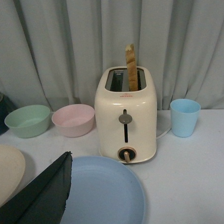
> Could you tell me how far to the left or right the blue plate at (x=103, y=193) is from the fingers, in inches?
left by 2.2 inches
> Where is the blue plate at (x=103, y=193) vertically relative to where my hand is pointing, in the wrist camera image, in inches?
down by 10.2 inches
